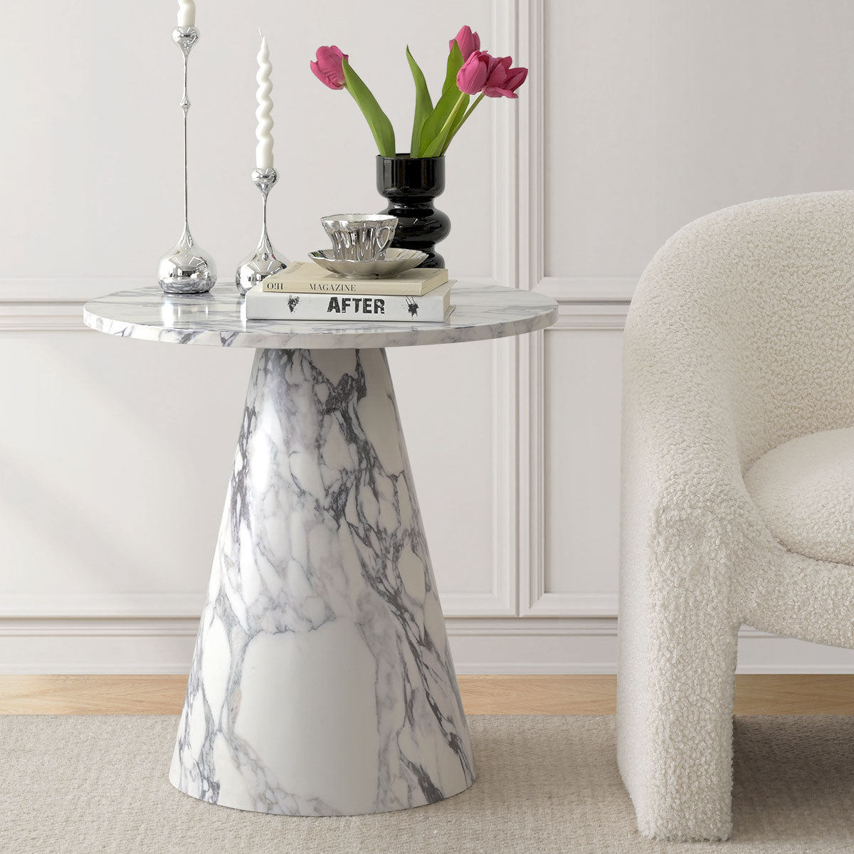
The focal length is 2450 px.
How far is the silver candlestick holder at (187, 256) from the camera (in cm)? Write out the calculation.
Endpoints: (187, 28), (187, 296)
Physical size ≈ 30.5 cm
Apparent size = 296 - 28 = 268 px
Distance = focal length · physical size / apparent size = 2450 · 30.5 / 268 = 278.8 cm
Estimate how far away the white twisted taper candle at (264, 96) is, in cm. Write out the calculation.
Endpoints: (264, 37), (264, 170)
Physical size ≈ 15.1 cm
Apparent size = 170 - 37 = 133 px
Distance = focal length · physical size / apparent size = 2450 · 15.1 / 133 = 278.2 cm
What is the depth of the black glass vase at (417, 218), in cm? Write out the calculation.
Endpoints: (413, 158), (421, 267)
Physical size ≈ 12.5 cm
Apparent size = √((421 - 413)² + (267 - 158)²) = 109 px
Distance = focal length · physical size / apparent size = 2450 · 12.5 / 109 = 281.0 cm
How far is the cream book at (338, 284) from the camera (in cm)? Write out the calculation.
Endpoints: (268, 276), (447, 282)
Physical size ≈ 19.0 cm
Apparent size = √((447 - 268)² + (282 - 276)²) = 179 px
Distance = focal length · physical size / apparent size = 2450 · 19.0 / 179 = 260.1 cm
